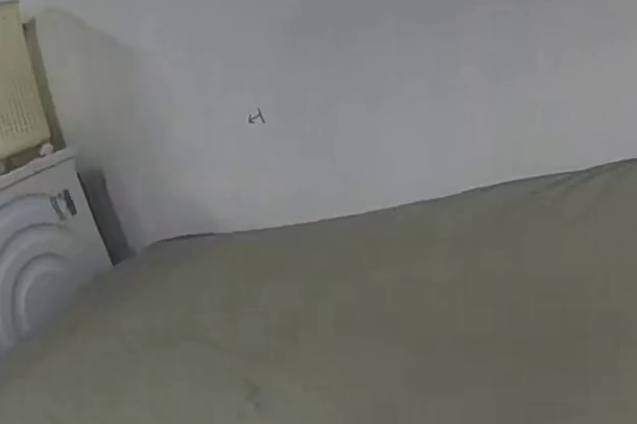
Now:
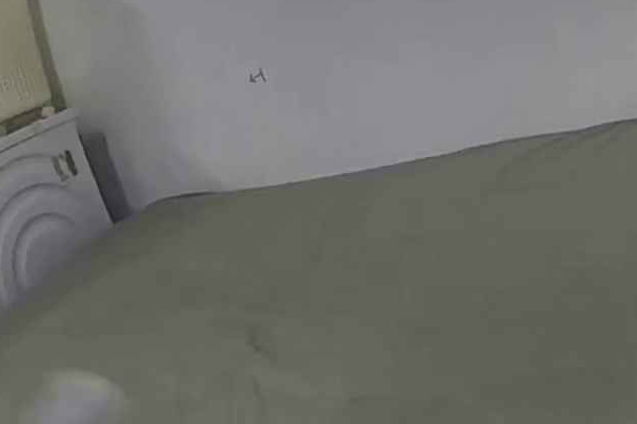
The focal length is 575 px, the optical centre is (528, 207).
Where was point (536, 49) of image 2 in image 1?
[536, 88]
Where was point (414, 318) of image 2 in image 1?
[416, 372]
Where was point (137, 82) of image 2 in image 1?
[136, 121]
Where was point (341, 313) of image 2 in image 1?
[342, 365]
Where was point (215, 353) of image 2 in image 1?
[213, 406]
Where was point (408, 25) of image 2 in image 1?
[407, 65]
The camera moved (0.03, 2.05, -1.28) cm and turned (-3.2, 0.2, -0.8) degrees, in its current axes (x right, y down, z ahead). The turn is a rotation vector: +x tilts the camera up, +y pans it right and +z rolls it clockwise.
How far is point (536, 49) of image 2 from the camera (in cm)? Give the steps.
Same point in image 1: (536, 88)
Lens distortion: small
Without the rotation = (536, 88) rotated by (3.2, -0.2, 0.8) degrees = (536, 54)
Parallax in y = 54 - 49 = 5 px, too small to triangulate
Estimated depth ≈ 122.3 cm
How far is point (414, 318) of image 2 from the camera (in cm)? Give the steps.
Same point in image 1: (416, 372)
Lens distortion: too large to triangulate
Estimated depth ≈ 60.5 cm
